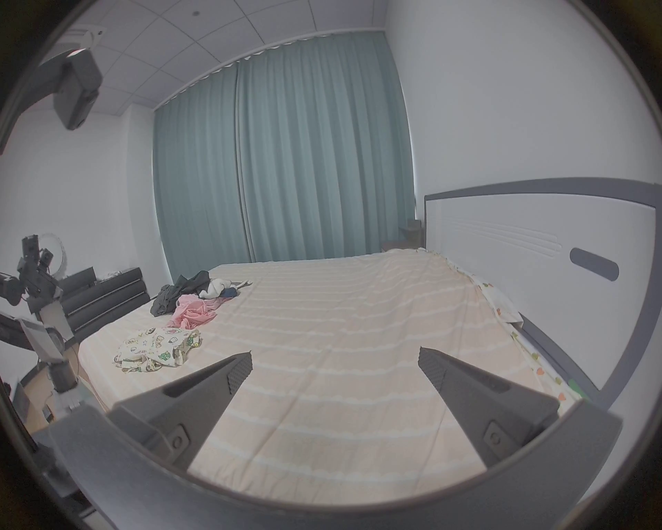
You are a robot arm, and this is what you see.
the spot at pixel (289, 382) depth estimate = 1.2 feet
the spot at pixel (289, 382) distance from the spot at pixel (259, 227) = 5.6 feet
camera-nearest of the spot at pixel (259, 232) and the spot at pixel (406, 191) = the spot at pixel (406, 191)
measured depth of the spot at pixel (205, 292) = 2.5 feet
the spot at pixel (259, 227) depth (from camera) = 5.9 feet
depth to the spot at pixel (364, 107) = 4.5 feet
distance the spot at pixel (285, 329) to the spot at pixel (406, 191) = 5.3 feet
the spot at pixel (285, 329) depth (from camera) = 2.0 feet
